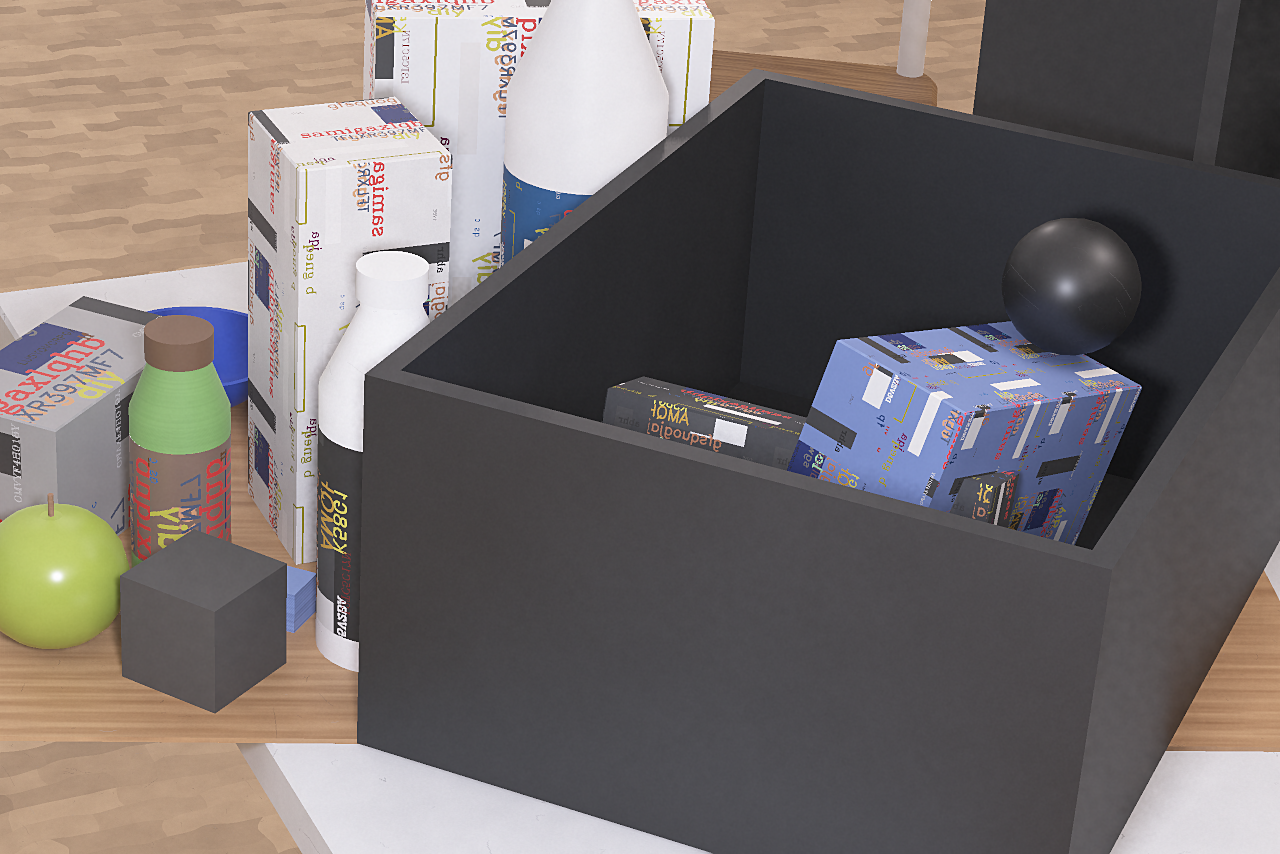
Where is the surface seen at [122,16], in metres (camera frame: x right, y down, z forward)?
(-0.777, -0.616, 4.483)

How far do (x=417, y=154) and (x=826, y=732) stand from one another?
1.082 ft

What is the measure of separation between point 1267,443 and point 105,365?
52.3cm

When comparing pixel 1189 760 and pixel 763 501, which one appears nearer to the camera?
pixel 763 501

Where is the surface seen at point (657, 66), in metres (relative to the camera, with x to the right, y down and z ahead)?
(0.008, -0.168, 1.390)

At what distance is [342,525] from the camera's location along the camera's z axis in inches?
49.34

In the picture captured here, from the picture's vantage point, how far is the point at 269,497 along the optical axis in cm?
138.3

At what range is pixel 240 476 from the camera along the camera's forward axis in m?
1.431

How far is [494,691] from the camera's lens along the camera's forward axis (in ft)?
3.910

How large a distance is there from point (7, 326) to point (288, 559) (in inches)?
11.50

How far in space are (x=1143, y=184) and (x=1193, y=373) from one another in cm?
9.8

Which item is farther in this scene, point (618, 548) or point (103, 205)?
point (103, 205)

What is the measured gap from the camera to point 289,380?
4.355 feet

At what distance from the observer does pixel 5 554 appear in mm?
1254

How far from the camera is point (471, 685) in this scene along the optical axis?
1.196m

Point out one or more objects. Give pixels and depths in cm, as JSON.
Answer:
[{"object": "ball", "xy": [1071, 286], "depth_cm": 130.6}]

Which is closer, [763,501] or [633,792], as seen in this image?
[763,501]

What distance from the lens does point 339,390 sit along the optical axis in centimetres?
123.1
